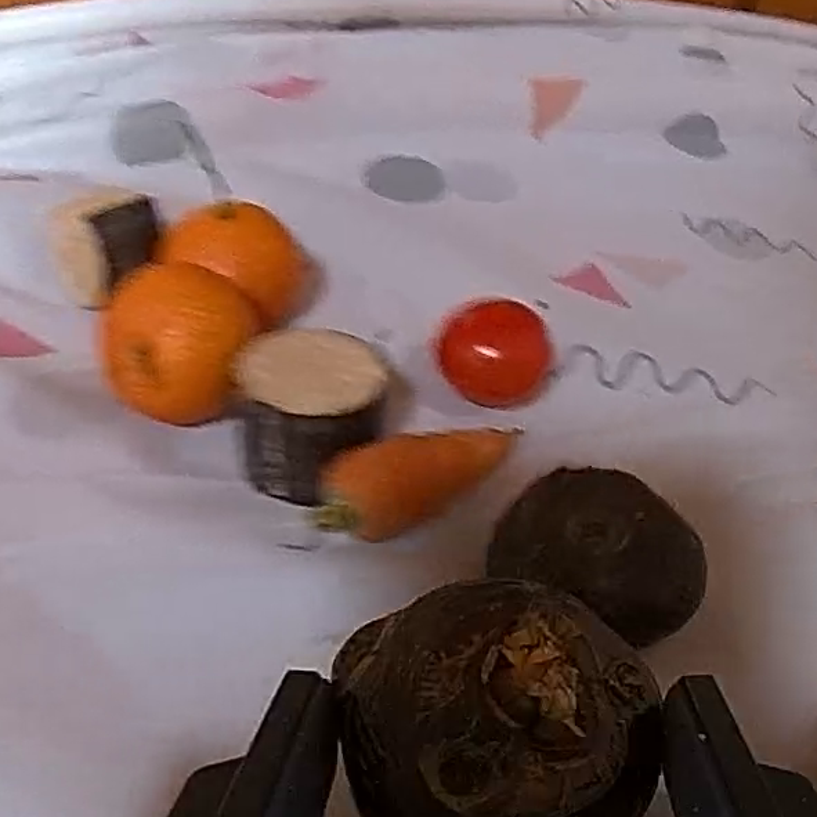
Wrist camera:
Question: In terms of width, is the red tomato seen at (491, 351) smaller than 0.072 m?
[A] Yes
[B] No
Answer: A

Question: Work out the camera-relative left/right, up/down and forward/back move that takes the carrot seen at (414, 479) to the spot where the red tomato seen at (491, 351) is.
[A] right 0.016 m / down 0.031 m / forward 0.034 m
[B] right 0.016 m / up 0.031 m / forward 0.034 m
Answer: B

